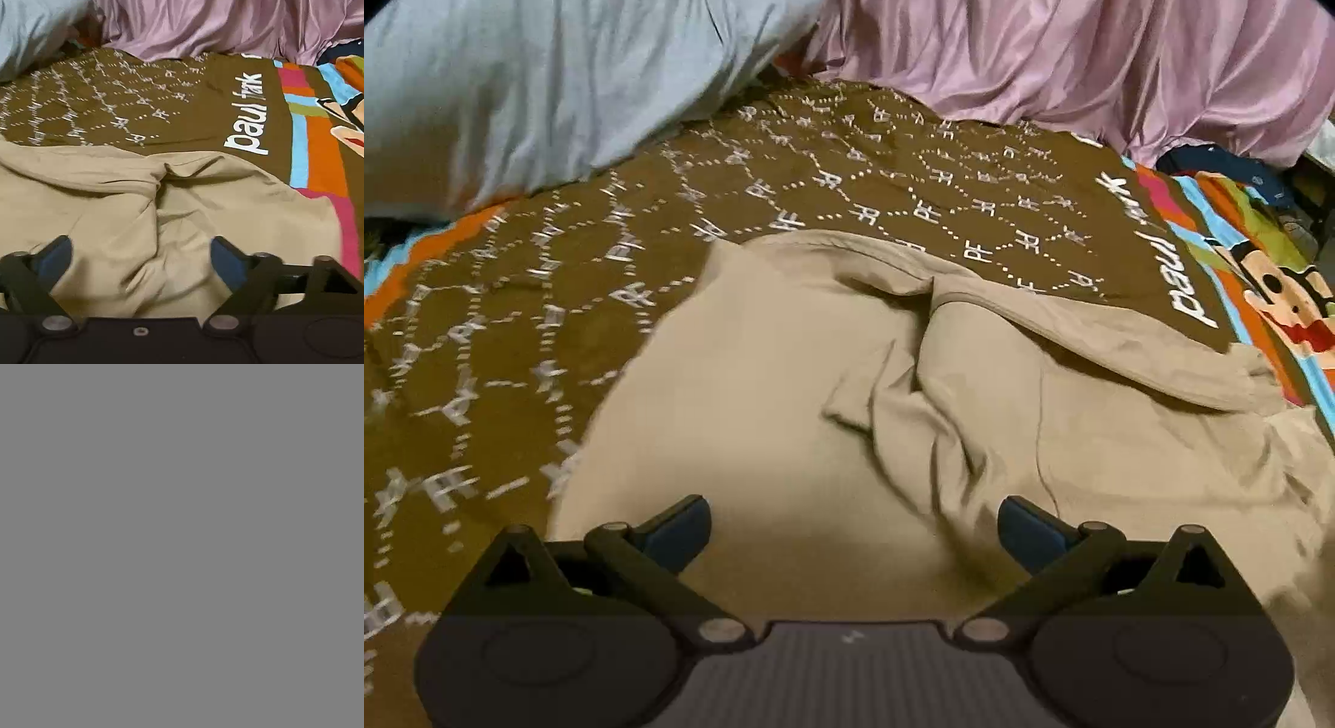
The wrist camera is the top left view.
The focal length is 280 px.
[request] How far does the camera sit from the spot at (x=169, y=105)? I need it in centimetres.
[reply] About 54.8 cm.
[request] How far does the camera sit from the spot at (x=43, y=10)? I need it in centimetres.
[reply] About 69.1 cm.
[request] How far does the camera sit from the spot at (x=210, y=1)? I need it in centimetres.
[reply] About 85.1 cm.
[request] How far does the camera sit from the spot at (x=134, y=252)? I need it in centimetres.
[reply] About 20.3 cm.
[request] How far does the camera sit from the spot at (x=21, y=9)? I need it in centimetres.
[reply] About 65.1 cm.
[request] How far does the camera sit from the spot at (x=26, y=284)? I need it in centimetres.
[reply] About 6.8 cm.
